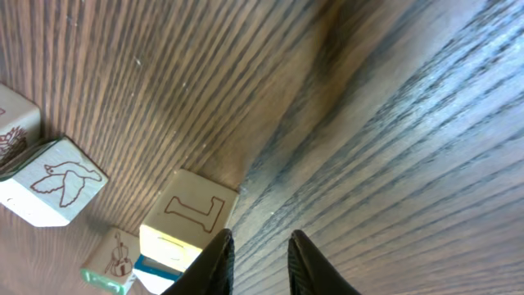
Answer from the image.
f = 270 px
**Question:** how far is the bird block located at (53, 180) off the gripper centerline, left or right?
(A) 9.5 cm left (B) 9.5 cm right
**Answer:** (A) 9.5 cm left

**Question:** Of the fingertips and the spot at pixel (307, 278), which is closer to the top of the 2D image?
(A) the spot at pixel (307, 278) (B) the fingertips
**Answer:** (B) the fingertips

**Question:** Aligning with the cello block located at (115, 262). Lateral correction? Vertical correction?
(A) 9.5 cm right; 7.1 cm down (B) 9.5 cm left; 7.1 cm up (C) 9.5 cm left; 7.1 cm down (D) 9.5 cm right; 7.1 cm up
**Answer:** (C) 9.5 cm left; 7.1 cm down

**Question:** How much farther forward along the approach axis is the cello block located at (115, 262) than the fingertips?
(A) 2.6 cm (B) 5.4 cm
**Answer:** (B) 5.4 cm

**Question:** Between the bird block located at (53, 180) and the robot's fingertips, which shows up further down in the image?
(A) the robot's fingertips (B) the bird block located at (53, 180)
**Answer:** (A) the robot's fingertips

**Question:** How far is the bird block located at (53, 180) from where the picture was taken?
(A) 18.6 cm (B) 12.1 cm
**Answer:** (B) 12.1 cm

